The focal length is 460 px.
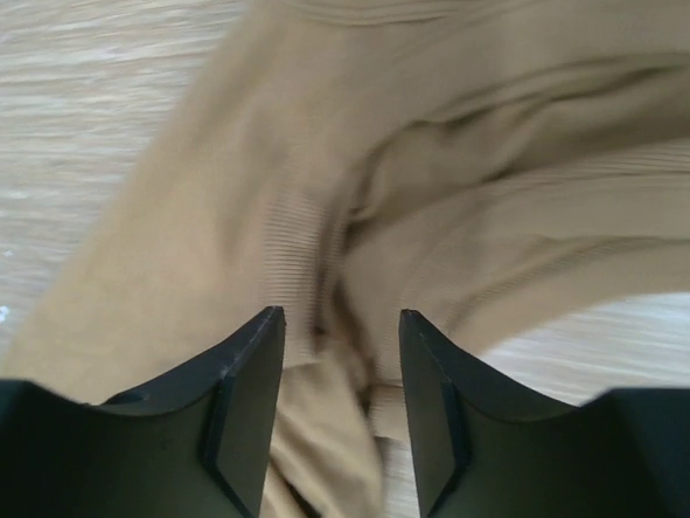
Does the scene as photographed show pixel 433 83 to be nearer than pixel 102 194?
Yes

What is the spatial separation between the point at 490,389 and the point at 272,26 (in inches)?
6.06

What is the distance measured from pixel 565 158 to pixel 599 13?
0.141 feet

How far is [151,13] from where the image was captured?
7.48 inches

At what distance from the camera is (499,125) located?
15.6 centimetres

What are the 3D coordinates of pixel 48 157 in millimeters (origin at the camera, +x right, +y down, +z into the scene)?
(-158, -54, 243)

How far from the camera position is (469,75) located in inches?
6.07

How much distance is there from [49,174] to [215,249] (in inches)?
4.59

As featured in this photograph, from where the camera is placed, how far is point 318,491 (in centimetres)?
22.4

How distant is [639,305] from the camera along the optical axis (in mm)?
160

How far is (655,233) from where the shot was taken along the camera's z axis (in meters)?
0.150

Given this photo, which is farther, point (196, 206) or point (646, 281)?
point (196, 206)

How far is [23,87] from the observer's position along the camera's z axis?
231mm

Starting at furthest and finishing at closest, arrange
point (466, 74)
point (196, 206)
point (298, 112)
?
point (196, 206)
point (298, 112)
point (466, 74)

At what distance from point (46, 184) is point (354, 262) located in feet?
0.598

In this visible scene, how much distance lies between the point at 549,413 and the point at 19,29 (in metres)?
0.274

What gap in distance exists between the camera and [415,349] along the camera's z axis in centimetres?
11.3

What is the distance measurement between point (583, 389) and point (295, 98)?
16.1 cm

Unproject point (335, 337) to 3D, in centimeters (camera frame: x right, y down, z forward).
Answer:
(-0.4, 3.4, 19.9)

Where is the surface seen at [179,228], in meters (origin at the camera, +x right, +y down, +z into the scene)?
(-0.077, -0.014, 0.213)

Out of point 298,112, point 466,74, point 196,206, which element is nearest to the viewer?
point 466,74

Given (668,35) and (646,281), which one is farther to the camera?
(646,281)

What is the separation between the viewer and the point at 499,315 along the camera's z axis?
0.592ft
